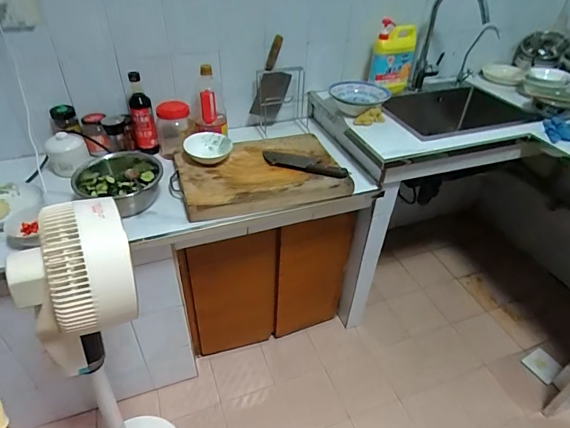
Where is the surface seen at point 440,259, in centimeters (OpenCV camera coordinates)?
(75.3, 21.8, 187.2)

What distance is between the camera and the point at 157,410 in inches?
50.37

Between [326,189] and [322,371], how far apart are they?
731 mm

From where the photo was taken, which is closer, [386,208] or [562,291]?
[386,208]

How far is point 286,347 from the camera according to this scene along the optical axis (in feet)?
4.763

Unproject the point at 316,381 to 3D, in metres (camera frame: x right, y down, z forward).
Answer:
(0.111, 0.590, 1.369)

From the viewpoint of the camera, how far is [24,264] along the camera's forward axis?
629 millimetres

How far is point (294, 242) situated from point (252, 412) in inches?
23.94

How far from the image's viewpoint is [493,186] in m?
1.812

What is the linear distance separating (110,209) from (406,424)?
3.878ft

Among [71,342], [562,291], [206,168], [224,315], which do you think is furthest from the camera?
[562,291]

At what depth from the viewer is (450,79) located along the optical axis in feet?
4.780

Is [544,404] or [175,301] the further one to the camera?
[544,404]

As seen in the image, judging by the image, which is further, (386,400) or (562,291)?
(562,291)

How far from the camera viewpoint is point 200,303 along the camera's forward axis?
126.9 centimetres

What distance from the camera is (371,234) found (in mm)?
1254

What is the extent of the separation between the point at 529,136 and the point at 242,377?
1.233 metres

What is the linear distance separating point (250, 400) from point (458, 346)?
0.840m

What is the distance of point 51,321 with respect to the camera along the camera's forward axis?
0.642 metres

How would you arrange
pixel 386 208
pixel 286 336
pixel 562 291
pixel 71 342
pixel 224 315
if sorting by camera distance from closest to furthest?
1. pixel 71 342
2. pixel 386 208
3. pixel 224 315
4. pixel 286 336
5. pixel 562 291

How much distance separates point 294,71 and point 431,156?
486 millimetres

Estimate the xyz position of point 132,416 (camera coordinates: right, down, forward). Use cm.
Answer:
(-49.3, 65.6, 125.5)

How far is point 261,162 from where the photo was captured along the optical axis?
42.34 inches
